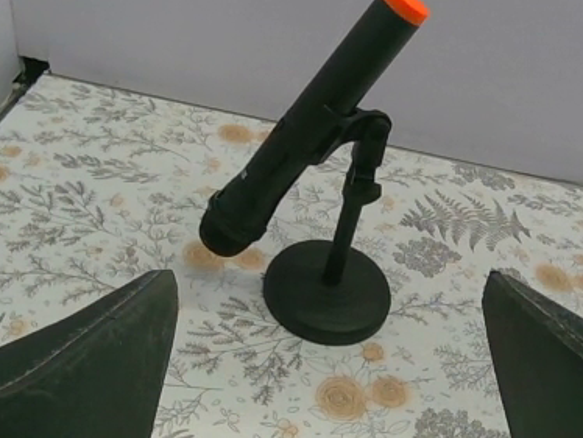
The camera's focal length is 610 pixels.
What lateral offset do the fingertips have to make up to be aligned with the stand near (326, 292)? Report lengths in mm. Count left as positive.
9
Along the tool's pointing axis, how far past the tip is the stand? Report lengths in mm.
205
